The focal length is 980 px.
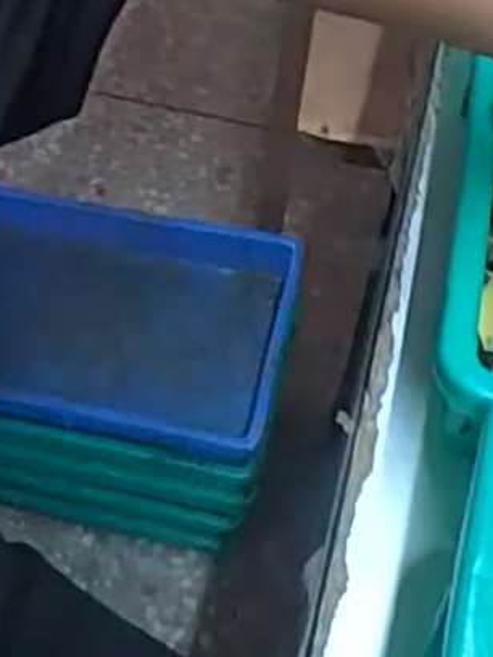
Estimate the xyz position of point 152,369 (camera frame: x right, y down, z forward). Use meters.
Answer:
(-0.093, 0.040, 0.959)

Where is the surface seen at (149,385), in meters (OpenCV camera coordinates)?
(-0.094, 0.055, 0.932)

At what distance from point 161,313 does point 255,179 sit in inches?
19.70

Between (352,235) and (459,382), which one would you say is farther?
(352,235)

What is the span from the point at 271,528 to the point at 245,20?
3.156 ft

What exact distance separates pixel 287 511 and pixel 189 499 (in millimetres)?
152

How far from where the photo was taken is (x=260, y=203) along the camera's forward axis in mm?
1445

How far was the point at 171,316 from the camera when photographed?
1010 millimetres

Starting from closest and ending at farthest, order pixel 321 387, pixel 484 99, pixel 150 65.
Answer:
1. pixel 484 99
2. pixel 321 387
3. pixel 150 65

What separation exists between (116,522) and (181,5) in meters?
1.001

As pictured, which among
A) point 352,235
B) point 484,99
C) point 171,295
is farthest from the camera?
point 352,235

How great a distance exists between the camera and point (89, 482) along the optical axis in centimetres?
102.5

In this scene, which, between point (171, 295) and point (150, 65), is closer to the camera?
point (171, 295)

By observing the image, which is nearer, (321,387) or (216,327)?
(216,327)

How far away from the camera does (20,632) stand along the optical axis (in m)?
0.422

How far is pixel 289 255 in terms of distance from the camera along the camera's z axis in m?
1.022

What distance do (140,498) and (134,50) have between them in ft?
2.682

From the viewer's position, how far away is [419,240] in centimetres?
43.4

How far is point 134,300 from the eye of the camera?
1.018 metres

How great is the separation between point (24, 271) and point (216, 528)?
34.1 cm

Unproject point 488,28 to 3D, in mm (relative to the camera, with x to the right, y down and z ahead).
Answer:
(74, -92, 302)

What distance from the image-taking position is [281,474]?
112.1 centimetres

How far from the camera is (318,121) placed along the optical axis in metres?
1.002
